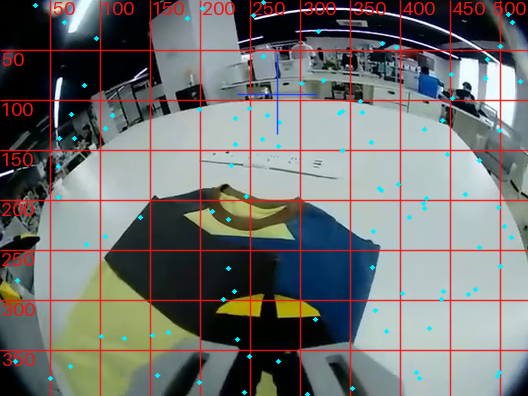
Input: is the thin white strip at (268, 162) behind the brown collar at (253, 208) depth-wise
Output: Yep
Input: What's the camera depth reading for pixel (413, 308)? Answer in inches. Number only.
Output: 4.6
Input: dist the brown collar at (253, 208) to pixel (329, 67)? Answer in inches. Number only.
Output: 220.2
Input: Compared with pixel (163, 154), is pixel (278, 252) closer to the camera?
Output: Yep
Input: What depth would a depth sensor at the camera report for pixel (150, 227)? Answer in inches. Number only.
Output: 9.6
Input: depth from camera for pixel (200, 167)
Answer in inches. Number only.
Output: 15.1
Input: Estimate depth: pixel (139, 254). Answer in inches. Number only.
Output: 8.0
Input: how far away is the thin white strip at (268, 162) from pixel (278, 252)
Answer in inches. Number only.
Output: 7.9
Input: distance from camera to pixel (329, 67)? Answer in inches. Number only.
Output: 162.3
